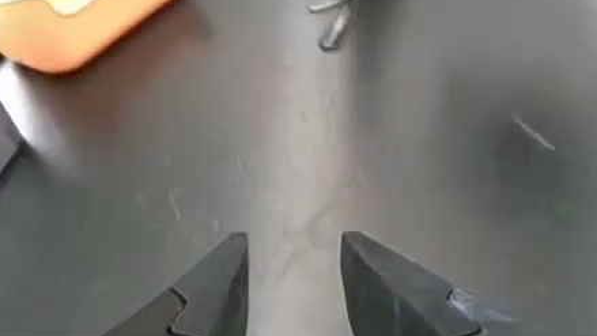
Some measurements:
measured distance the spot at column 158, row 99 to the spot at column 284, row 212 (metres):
0.153
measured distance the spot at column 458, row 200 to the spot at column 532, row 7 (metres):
0.192
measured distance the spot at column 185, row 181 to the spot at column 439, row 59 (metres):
0.192
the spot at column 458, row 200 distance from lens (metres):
0.233
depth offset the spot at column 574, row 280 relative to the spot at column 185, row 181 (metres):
-0.070
